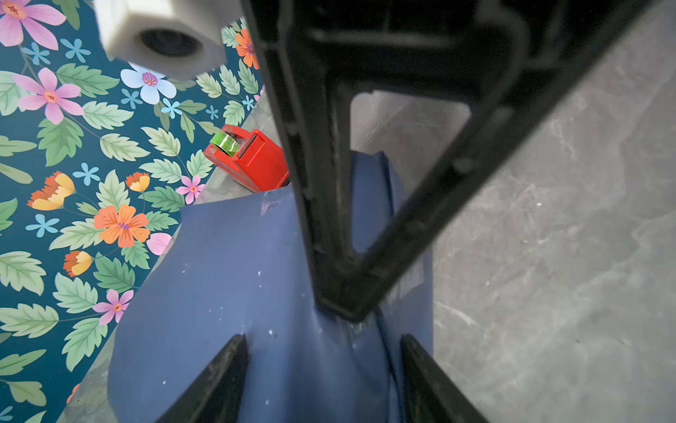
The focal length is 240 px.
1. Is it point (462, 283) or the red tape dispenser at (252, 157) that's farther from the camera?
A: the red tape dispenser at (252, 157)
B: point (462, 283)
A
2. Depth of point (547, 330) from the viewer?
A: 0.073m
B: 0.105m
B
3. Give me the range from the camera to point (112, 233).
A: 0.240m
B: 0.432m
B
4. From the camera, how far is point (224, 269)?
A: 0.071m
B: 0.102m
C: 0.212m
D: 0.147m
D
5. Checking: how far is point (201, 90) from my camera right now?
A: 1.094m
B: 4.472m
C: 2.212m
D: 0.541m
D
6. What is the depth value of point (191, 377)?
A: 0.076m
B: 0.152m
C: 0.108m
C
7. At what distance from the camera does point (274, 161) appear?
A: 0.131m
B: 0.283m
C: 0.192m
B
